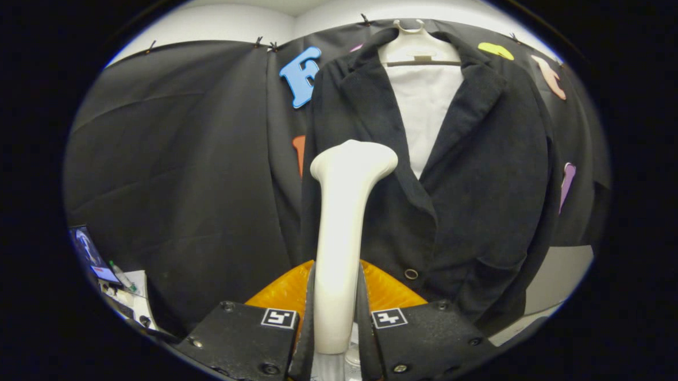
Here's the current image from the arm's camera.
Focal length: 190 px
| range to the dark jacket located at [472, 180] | 18.3 cm |
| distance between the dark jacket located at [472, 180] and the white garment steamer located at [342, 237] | 17.8 cm |
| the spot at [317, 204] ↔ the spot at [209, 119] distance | 67.3 cm |
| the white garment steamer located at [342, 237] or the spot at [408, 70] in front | The white garment steamer located at [342, 237] |
